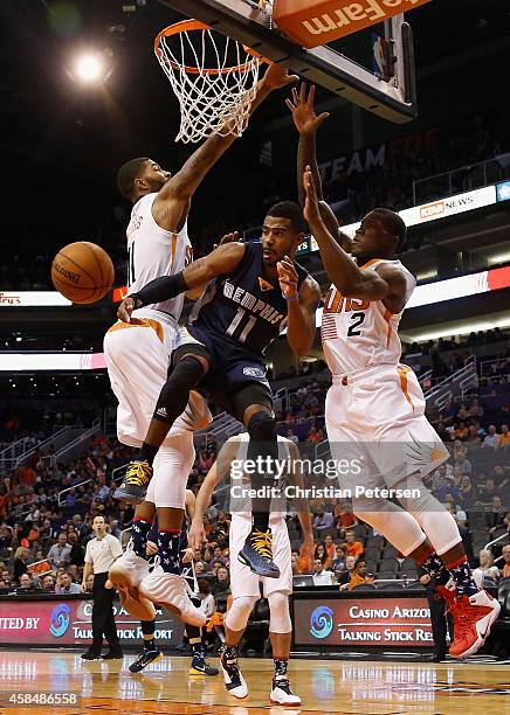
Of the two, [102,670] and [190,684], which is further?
[102,670]

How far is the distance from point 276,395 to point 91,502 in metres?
5.63

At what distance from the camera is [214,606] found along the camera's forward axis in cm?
1138

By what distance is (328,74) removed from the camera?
5.95 meters

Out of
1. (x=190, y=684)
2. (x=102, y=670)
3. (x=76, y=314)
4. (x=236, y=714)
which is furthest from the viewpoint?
(x=76, y=314)

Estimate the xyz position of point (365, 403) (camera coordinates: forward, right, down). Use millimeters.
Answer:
(5309, 625, 261)

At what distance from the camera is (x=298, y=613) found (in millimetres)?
11164

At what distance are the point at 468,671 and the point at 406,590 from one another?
2.31 metres

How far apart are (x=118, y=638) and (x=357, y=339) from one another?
26.8 ft

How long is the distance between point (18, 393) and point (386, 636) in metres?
23.1

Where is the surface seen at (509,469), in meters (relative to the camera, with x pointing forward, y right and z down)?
(14.32, 3.88, 1.70)

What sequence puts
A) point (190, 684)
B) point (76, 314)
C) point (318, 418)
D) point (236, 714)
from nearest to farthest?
point (236, 714) < point (190, 684) < point (318, 418) < point (76, 314)

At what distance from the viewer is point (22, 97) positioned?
23.8 metres

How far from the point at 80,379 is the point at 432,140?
13282 millimetres

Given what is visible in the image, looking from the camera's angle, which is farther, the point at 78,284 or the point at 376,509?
the point at 78,284

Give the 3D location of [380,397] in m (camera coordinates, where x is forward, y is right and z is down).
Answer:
(5.30, 0.71, 0.23)

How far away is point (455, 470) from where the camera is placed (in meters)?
14.4

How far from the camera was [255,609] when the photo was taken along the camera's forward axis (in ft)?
37.4

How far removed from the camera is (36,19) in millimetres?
18438

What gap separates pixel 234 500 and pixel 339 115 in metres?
24.1

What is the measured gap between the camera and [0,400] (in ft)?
103

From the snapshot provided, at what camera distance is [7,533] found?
20.8 m
